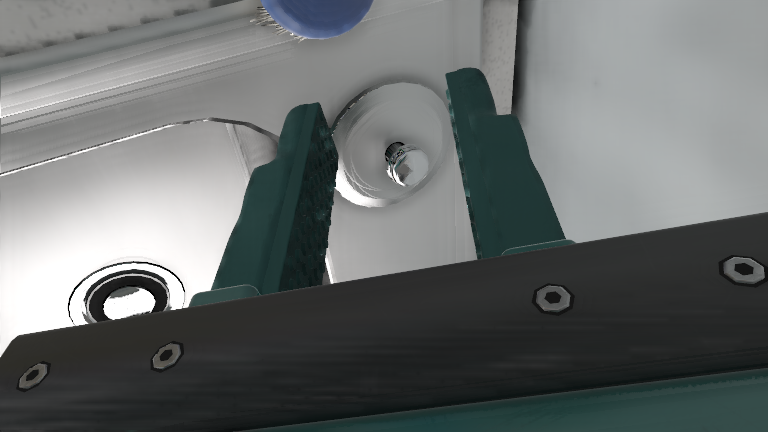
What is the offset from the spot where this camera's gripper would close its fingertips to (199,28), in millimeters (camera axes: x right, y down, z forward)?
(-68, -38, 32)

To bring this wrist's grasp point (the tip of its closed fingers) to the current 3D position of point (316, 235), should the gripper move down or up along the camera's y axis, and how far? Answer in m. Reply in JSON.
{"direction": "down", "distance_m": 0.034}

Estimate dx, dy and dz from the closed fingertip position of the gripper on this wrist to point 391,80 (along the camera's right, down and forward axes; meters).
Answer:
(0.002, -0.032, 0.079)

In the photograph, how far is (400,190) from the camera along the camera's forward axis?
260 mm

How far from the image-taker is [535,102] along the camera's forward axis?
0.269 meters

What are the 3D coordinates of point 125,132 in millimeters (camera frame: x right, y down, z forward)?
(-99, -32, 192)

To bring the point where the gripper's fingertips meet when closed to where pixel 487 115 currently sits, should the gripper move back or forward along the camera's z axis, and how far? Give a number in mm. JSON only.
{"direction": "back", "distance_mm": 33}

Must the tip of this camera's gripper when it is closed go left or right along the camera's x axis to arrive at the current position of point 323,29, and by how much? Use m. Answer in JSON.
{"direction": "left", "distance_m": 0.022}

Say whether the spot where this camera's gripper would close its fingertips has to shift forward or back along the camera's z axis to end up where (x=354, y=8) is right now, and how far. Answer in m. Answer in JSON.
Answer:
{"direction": "forward", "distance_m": 0.019}

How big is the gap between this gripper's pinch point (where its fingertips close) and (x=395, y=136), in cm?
8.9

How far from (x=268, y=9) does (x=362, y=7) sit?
31 millimetres

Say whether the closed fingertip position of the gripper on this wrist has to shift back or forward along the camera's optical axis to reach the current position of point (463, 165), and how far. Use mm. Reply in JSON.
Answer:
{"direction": "back", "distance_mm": 42}

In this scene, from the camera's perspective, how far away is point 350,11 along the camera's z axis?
169 mm

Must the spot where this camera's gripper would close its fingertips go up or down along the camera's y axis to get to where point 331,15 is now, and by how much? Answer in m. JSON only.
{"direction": "up", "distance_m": 0.037}

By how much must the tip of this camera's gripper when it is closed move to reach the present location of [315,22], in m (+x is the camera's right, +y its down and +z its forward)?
(-0.024, -0.034, 0.016)

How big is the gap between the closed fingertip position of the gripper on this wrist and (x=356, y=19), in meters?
0.044

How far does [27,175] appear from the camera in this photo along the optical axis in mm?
347

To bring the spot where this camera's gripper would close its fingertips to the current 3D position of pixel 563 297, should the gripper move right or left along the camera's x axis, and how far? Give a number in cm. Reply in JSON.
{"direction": "right", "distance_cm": 2.0}
